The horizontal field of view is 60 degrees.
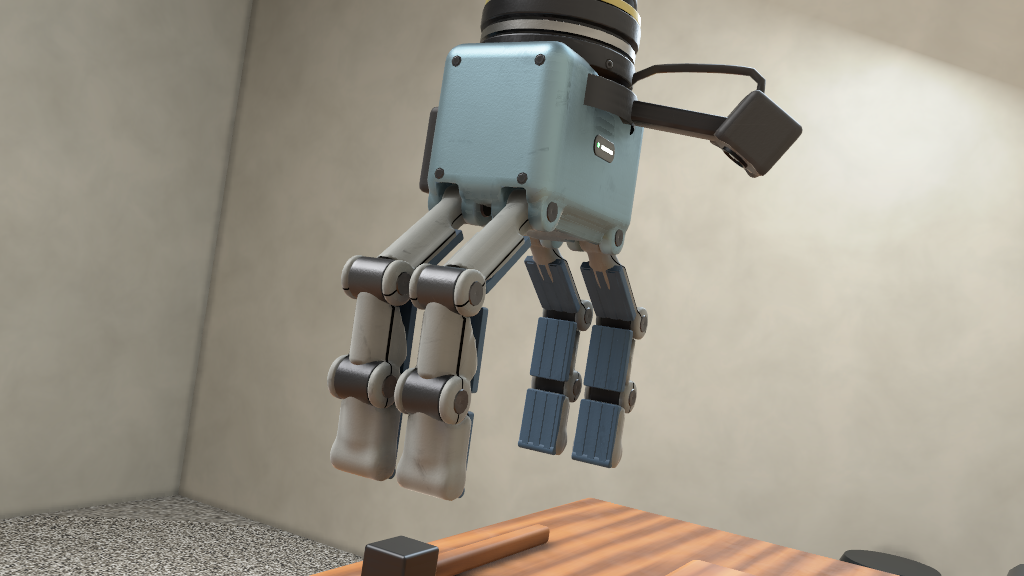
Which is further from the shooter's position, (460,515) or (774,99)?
(460,515)

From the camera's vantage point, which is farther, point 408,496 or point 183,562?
point 408,496

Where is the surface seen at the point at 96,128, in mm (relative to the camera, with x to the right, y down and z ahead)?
(-1599, -614, 3400)

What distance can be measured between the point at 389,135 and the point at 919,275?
2.020 meters

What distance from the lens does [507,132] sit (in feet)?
1.022

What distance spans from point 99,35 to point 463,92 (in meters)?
3.534

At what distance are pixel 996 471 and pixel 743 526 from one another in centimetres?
72.2

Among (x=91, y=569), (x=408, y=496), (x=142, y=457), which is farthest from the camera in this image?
(x=142, y=457)

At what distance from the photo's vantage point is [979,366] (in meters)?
2.443

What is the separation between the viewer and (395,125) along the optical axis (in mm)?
3524

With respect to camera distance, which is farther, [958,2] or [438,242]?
[958,2]

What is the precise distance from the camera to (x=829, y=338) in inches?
104.07

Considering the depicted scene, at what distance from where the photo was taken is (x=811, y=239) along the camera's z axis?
269.5cm

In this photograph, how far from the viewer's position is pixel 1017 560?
92.84 inches

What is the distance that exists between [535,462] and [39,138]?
2.140 metres

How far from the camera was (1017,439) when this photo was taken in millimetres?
2383

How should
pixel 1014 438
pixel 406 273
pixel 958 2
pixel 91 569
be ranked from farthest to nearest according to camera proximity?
pixel 91 569
pixel 958 2
pixel 1014 438
pixel 406 273

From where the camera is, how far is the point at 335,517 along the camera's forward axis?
3.493 m

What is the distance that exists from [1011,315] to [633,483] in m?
1.222

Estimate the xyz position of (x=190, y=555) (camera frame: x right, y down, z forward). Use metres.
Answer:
(-1.144, 0.952, 3.143)

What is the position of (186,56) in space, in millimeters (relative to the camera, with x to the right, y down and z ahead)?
(-1369, -974, 3717)

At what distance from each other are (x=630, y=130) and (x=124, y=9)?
3.606m

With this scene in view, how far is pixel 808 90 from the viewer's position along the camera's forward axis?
8.990 ft
